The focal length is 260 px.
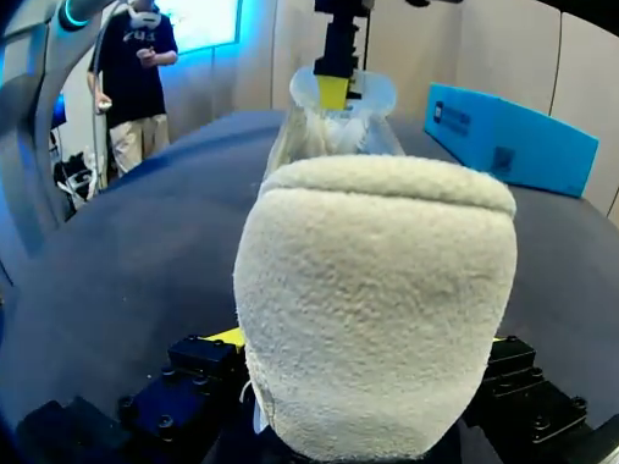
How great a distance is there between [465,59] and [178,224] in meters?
2.004

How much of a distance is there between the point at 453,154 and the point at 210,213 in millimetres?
452

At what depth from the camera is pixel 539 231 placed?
22.2 cm

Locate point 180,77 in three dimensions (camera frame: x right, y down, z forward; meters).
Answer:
(-1.119, -1.228, 1.637)

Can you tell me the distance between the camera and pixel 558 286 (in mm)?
149

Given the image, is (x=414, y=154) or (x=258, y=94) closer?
(x=414, y=154)

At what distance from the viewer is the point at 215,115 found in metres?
1.842

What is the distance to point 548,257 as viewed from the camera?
0.600 feet

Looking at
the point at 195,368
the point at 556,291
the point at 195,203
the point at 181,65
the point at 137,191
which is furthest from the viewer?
the point at 181,65

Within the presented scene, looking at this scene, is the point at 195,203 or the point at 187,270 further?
the point at 195,203

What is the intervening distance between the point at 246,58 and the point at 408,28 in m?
1.190

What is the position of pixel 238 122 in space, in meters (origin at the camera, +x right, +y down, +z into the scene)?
(-0.218, -0.316, 0.692)

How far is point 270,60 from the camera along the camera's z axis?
5.394ft

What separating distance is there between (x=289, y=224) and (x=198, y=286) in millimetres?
154

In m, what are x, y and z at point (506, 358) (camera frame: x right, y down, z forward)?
(0.061, 0.042, 0.057)

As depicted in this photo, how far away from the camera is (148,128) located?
1.087 meters

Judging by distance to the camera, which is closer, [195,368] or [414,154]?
[195,368]

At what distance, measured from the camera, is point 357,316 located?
0.050 meters

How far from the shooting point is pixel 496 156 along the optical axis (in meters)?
0.319

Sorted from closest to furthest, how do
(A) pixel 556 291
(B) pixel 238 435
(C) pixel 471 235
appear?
1. (C) pixel 471 235
2. (B) pixel 238 435
3. (A) pixel 556 291

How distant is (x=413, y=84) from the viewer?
1.407 metres

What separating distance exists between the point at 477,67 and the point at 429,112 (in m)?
1.379

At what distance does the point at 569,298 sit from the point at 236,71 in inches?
85.38
